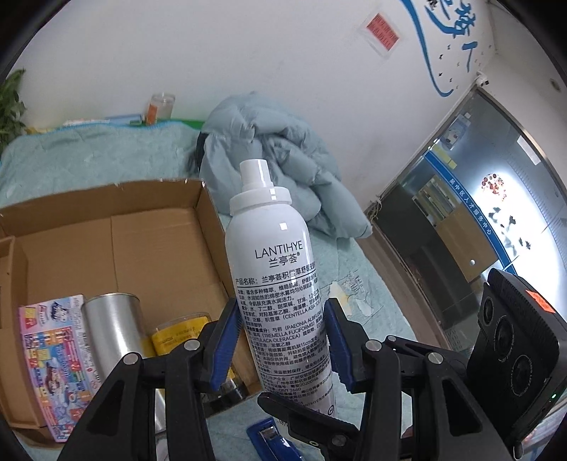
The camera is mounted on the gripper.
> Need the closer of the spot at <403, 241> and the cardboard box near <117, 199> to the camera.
For the spot at <403, 241> versus the cardboard box near <117, 199>, closer to the camera is the cardboard box near <117, 199>.
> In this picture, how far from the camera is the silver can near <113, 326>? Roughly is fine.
The silver can near <113, 326> is at a depth of 19 cm.
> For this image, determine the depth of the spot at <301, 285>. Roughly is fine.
The spot at <301, 285> is at a depth of 10 cm.
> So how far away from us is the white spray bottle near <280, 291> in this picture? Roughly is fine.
The range from the camera to the white spray bottle near <280, 291> is 10 cm.
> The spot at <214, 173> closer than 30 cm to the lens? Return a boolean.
false
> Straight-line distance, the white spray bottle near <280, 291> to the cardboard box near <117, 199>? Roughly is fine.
The cardboard box near <117, 199> lies at a distance from the white spray bottle near <280, 291> of about 41 cm.
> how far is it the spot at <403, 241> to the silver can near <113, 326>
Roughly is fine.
Going straight from the spot at <403, 241> to the silver can near <113, 326> covers 301 cm.
